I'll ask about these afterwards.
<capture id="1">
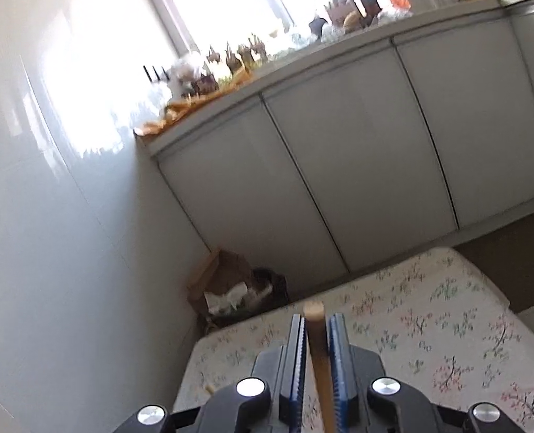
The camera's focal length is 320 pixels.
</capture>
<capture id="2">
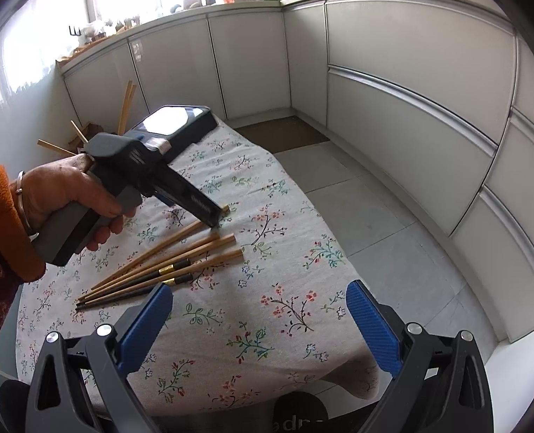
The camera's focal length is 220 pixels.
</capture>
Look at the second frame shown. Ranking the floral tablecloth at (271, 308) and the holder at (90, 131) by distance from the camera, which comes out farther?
The holder

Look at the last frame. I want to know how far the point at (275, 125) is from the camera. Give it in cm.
Around 119.0 cm

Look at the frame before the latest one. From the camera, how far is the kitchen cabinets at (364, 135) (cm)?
Around 86.3 cm

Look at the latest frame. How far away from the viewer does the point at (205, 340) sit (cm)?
Around 17.6 cm

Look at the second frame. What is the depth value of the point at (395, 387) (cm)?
Around 3.8 cm

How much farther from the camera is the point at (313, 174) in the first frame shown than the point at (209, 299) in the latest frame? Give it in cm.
72.5 cm

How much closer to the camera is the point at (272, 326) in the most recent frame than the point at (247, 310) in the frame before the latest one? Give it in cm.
58.8 cm

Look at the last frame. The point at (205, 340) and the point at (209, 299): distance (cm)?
Around 4.5 cm

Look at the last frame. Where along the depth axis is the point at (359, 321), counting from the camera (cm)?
Around 9.1 cm

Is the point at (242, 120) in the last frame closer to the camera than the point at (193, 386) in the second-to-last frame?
No

